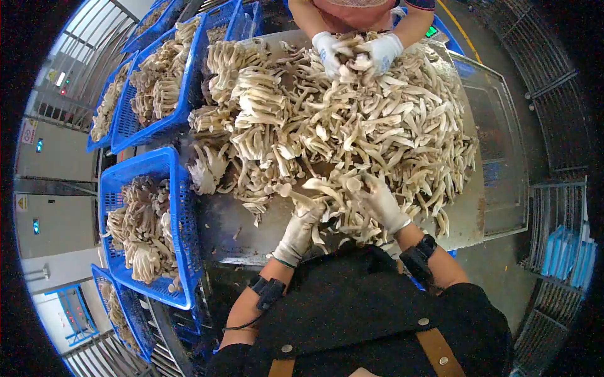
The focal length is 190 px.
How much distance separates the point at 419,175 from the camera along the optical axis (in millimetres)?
469

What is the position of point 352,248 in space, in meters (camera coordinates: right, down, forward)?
(0.130, 0.159, 0.541)

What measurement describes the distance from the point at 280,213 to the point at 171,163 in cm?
34.7

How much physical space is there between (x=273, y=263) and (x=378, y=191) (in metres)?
0.257

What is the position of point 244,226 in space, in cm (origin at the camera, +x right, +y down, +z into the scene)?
(-19.7, 9.9, 56.7)

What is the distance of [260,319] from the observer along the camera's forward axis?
0.293 m

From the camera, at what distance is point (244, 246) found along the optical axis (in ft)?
1.873

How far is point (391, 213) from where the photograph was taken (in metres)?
0.338

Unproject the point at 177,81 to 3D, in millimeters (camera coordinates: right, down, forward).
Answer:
(-445, -386, 459)

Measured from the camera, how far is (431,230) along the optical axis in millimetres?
522

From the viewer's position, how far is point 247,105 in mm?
416

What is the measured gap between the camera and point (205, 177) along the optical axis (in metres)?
0.501

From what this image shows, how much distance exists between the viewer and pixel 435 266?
0.296 metres

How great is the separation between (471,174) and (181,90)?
1.007m

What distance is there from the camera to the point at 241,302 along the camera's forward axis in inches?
13.09

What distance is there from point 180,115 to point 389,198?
61.9 centimetres

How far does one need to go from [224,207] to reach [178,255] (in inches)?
8.44

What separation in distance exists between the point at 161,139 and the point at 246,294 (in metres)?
0.548
